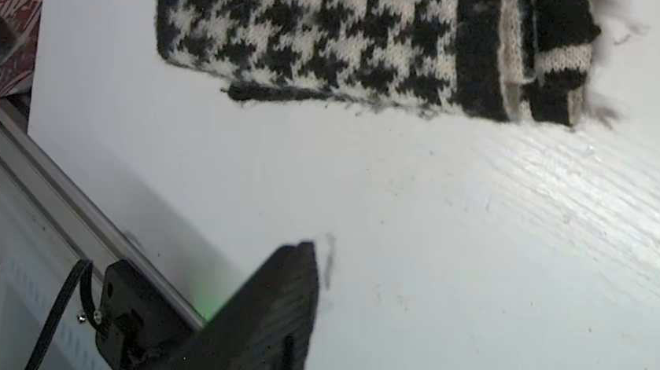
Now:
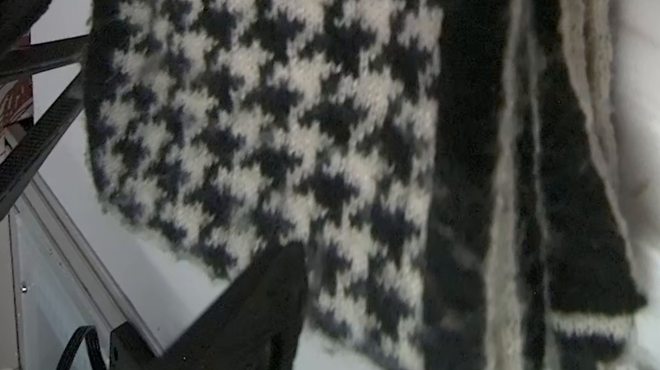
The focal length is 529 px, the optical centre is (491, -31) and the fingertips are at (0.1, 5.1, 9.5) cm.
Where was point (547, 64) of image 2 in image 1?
out of view
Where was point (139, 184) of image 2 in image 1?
[212, 22]
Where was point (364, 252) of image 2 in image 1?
[411, 3]
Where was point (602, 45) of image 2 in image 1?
out of view
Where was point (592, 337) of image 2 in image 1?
[564, 71]
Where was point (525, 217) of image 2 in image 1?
out of view
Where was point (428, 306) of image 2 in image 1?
[461, 10]
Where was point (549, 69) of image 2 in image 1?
out of view
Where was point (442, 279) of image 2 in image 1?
out of view
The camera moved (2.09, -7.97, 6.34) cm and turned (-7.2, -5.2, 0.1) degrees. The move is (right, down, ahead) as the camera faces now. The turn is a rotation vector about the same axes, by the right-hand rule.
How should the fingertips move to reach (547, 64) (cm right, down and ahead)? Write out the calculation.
Same point in image 1: out of view, so can't triangulate
Depth ~ 12.2 cm
Right of the camera ~ 1.3 cm
Down from the camera ~ 2.0 cm
From the fingertips = (right, down, depth) - fingertips = (1.3, 2.0, 12.2) - (0.1, 5.1, 9.5) = (1.2, -3.1, 2.7) cm
Between the fingers? no
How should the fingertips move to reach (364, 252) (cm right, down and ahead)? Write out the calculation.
Same point in image 1: (411, 3)
Lens distortion: small
With the camera's turn undone = (411, 3) rotated by (7.2, 5.2, -0.1) degrees = (460, -64)
Disparity in y = -64 - 252 = -316 px
Pixels from centre = -64 - (-31) = -33 px
Depth = (focal length * move down - pixels from centre * move ahead) / disparity = (529 * (-7.97) - (-33) * 6.34) / (-316) = (-4216.13 - (-209.22)) / (-316) = -4006.91 / (-316) = 12.7 cm
Right of the camera ~ -3.1 cm
Down from the camera ~ 6.3 cm
From the fingertips = (right, down, depth) - fingertips = (-3.1, 6.3, 12.7) - (0.1, 5.1, 9.5) = (-3.2, 1.2, 3.2) cm
Between the fingers? no
